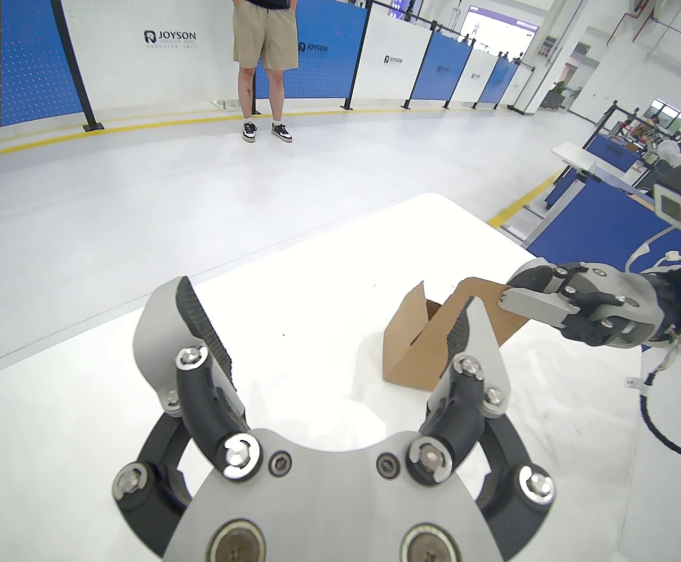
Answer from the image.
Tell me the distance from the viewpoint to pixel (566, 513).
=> The camera is 10.2 in from pixel (566, 513).
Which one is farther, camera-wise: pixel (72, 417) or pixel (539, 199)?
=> Probably pixel (539, 199).
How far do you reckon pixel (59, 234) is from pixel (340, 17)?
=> approx 125.4 in
